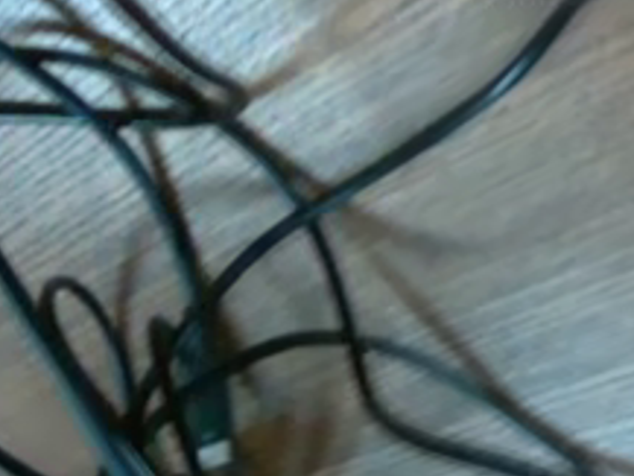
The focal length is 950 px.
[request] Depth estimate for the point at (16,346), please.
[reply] Around 26.7 cm
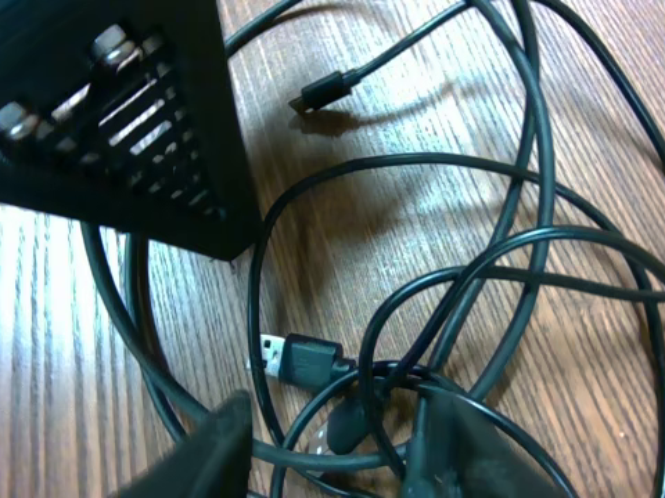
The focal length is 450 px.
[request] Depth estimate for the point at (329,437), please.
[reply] Around 13.1 cm
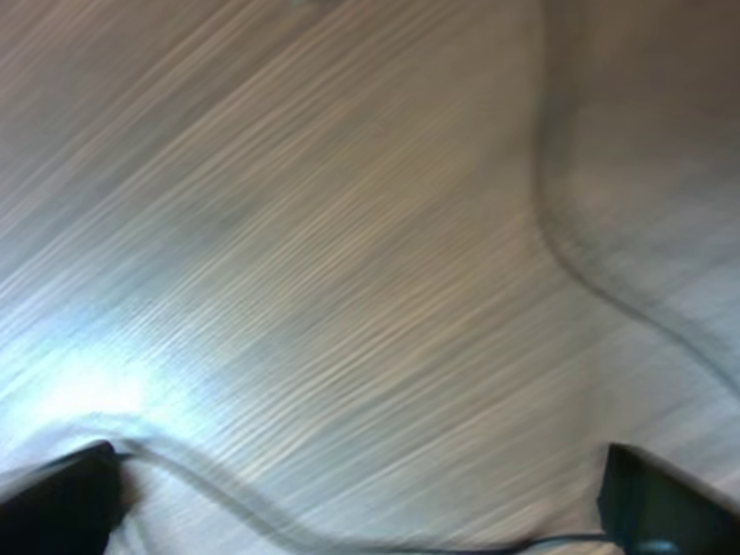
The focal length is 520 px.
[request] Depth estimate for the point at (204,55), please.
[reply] Around 21.3 cm
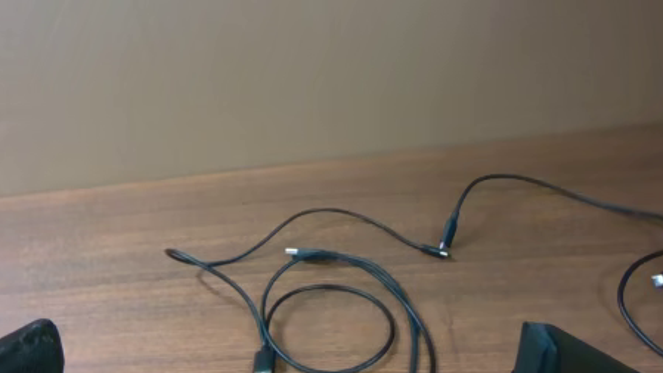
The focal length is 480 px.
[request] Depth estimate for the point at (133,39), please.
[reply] Around 55.8 cm
